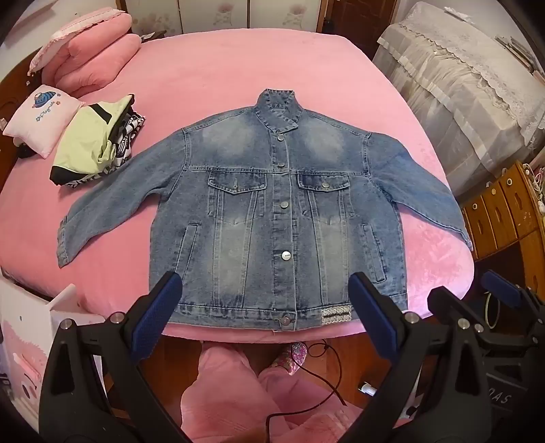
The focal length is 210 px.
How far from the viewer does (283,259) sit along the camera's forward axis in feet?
1.399

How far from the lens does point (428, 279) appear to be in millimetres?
418

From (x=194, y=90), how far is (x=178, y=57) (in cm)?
62.2

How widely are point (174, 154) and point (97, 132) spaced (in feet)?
1.162

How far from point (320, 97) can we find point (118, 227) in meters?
0.848

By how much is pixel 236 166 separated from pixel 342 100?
0.565m

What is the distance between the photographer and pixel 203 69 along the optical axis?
87.1 cm

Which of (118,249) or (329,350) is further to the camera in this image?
(329,350)

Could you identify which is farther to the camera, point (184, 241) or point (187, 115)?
point (187, 115)

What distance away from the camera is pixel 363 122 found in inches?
26.70

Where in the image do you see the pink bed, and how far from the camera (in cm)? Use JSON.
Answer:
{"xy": [238, 68], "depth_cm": 86.2}

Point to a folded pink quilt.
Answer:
[92, 55]

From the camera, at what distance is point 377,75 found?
93.1 centimetres

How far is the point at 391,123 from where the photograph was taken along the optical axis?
694 mm

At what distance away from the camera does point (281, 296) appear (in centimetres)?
39.1

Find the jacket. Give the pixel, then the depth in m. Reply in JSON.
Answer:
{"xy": [276, 211], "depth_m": 0.477}

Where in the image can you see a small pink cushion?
(41, 119)

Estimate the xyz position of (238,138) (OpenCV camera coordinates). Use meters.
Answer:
(-0.088, -0.228, 0.582)

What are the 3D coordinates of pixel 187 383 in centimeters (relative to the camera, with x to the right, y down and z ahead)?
(-41.1, 84.1, 75.4)

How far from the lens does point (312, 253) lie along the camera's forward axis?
1.421ft
